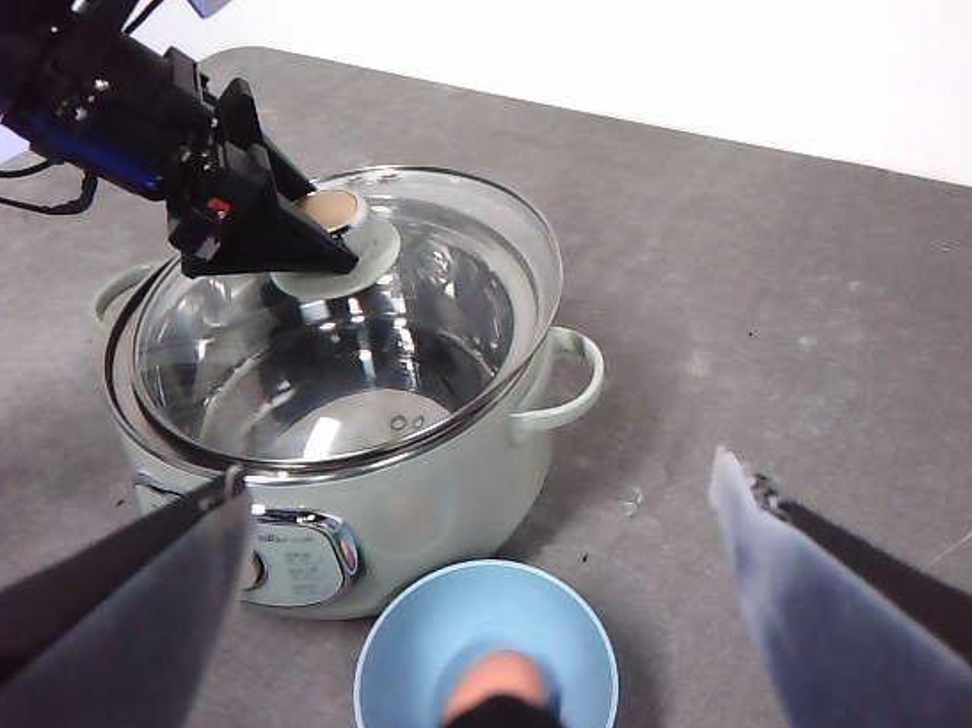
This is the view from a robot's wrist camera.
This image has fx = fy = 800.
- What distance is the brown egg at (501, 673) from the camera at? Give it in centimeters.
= 38.3
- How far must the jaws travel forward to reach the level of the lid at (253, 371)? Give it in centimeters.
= 34.0
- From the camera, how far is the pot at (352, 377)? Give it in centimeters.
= 53.3
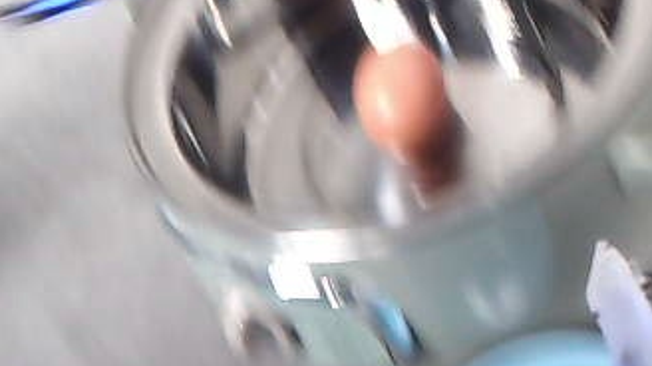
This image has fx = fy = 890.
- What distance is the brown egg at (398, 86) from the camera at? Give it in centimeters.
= 39.5
